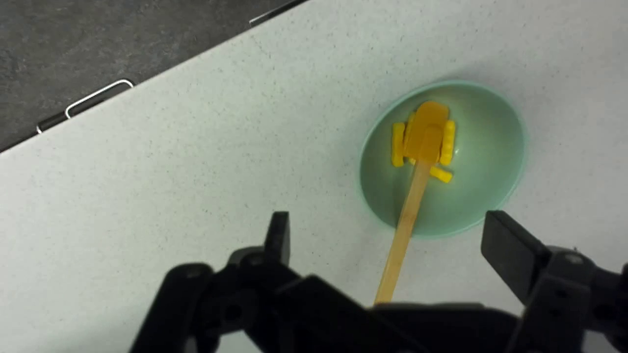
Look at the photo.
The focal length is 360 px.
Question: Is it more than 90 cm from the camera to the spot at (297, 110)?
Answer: no

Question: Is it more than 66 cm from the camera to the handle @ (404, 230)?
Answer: no

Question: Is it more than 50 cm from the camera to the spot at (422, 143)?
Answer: no

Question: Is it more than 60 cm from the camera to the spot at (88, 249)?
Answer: no

